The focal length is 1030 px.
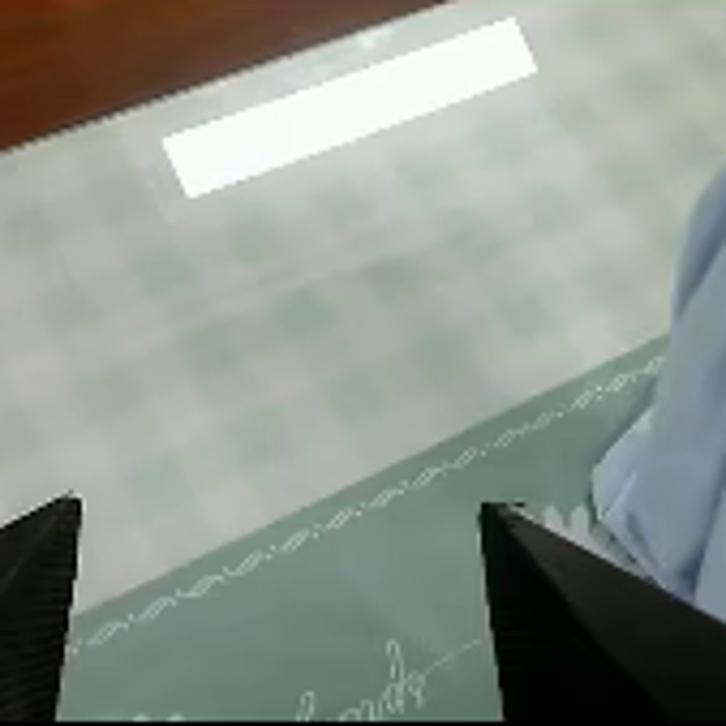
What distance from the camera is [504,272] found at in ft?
2.678

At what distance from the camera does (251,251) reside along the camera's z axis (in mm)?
790

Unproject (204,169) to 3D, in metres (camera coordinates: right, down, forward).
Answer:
(-0.127, -0.155, 0.820)

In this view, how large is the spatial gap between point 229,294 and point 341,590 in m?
0.237

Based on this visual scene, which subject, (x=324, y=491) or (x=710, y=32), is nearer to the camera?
(x=324, y=491)

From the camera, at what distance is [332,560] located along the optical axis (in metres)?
0.682

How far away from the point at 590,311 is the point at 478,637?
27.7 cm

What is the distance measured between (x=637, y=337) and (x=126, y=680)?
1.489ft

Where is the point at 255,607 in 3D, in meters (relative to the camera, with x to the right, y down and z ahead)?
(-0.069, 0.158, 0.659)

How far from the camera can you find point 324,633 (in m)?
0.659

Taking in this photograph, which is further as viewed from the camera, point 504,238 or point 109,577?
point 504,238

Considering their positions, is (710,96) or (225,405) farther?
(710,96)

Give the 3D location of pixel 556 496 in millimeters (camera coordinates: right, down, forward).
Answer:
(135, 93, 732)

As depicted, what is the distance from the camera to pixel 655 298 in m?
0.827

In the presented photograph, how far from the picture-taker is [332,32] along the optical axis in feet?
2.996

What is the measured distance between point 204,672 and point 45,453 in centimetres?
18.3

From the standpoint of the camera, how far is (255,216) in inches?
31.74

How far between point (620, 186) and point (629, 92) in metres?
0.109

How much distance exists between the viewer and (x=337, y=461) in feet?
2.349

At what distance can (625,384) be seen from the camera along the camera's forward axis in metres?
0.784

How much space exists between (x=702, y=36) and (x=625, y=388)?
0.393m
